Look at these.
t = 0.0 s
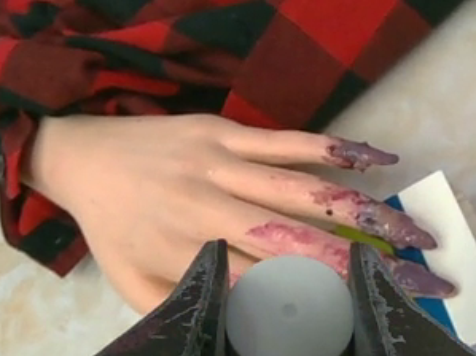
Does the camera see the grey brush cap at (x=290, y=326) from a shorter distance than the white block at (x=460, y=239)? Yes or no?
yes
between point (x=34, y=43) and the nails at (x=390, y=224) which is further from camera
point (x=34, y=43)
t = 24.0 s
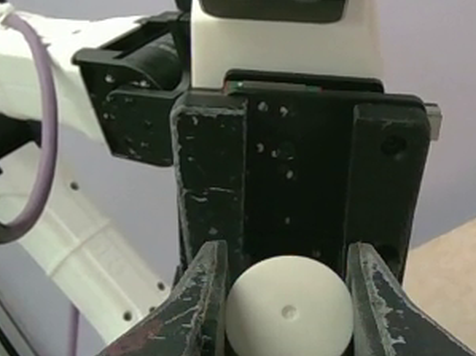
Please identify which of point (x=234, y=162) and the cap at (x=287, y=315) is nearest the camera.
cap at (x=287, y=315)
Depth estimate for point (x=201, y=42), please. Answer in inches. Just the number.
8.2
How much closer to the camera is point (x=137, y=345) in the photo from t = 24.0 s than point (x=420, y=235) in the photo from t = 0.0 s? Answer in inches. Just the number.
5.6
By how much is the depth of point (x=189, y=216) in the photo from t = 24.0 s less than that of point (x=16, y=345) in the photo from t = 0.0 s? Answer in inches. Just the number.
7.5
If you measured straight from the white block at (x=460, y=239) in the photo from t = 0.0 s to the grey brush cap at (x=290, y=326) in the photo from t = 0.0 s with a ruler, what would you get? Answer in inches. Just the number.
5.3
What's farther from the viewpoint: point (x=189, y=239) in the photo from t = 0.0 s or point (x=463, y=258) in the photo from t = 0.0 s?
point (x=189, y=239) in the photo from t = 0.0 s
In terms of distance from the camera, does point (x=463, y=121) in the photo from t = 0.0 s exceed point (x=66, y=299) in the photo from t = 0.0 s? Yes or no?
no
